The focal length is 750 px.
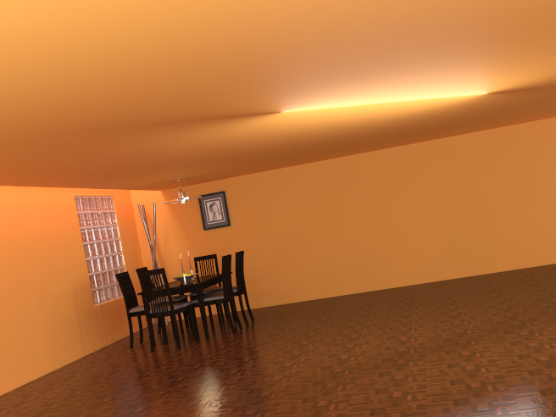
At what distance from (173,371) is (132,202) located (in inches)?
171

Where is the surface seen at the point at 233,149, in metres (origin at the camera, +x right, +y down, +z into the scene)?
(-0.38, -0.50, 6.40)

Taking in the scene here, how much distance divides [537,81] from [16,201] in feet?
15.4

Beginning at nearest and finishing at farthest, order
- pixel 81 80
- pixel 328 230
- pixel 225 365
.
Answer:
1. pixel 81 80
2. pixel 225 365
3. pixel 328 230

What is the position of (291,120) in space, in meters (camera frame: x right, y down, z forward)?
(0.10, -0.60, 5.21)

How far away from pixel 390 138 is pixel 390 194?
147 centimetres

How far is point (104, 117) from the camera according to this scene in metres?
3.84

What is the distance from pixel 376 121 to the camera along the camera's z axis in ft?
20.2

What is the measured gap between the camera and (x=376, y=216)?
9.36 meters

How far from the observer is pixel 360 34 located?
3.01m

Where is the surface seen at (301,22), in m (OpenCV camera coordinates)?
(0.08, -0.65, 2.67)

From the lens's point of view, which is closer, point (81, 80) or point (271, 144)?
point (81, 80)

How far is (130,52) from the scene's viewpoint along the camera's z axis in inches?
105

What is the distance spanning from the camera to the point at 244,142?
19.8 feet

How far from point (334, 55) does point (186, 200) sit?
532 centimetres

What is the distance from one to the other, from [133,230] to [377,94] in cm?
579

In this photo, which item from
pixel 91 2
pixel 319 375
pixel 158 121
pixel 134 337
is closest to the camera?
pixel 91 2

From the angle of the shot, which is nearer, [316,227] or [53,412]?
[53,412]

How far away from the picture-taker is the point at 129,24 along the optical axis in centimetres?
234

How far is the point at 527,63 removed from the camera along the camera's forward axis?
14.8ft

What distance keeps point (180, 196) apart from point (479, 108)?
3.47 m

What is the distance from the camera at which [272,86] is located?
379cm

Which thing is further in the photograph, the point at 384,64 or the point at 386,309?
the point at 386,309
